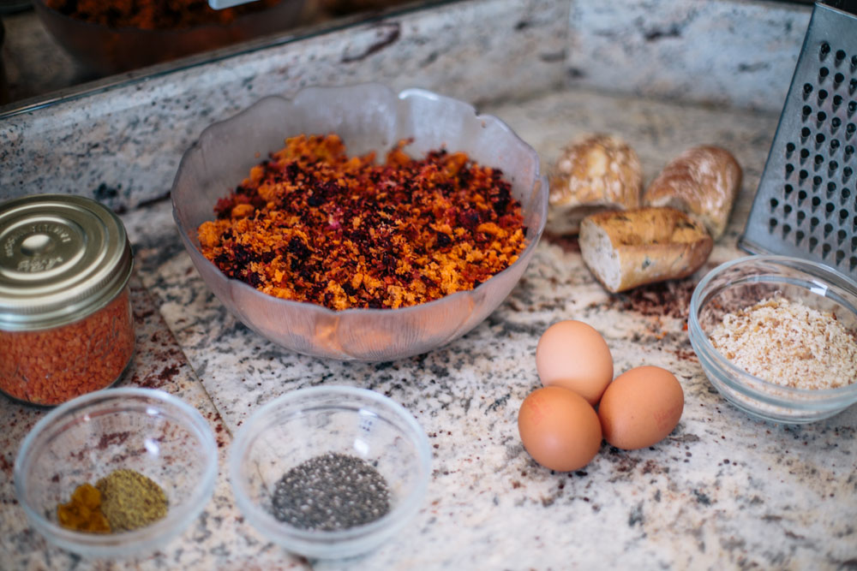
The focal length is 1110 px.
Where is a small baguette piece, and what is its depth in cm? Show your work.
Location: (643, 246)
Endpoints: (581, 250), (713, 243)
Size in pixels = √((713 - 581)² + (250 - 243)²) = 132 px
Actual size ≈ 8.5 cm
Distance from the camera = focal length × actual size / size in pixels = 1110 × 8.5 / 132 = 71.5 cm
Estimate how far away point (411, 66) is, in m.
0.842
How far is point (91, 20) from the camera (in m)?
0.744
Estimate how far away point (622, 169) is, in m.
0.754
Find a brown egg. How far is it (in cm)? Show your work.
Location: (559, 429)
Endpoints: (529, 395), (588, 463)
Size in pixels = √((588 - 529)² + (463 - 395)²) = 90 px
Actual size ≈ 4.8 cm
Distance from the camera = focal length × actual size / size in pixels = 1110 × 4.8 / 90 = 59.2 cm
